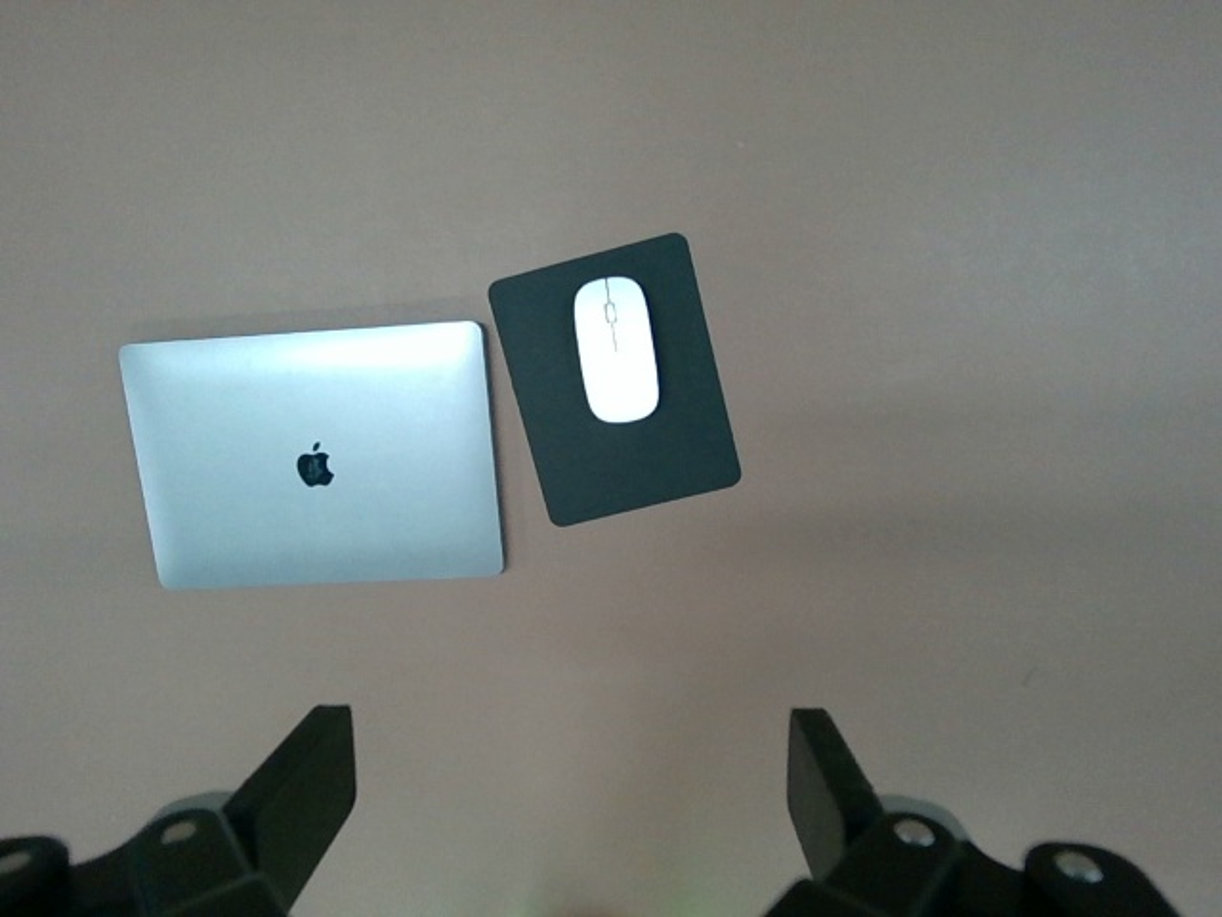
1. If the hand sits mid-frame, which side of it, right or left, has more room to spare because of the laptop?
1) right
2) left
1
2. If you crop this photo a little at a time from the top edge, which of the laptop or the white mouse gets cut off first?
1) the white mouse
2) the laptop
1
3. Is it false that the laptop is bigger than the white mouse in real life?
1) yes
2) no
2
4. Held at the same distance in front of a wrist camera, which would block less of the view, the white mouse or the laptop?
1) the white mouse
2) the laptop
1
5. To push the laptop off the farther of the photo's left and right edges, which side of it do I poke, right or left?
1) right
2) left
2
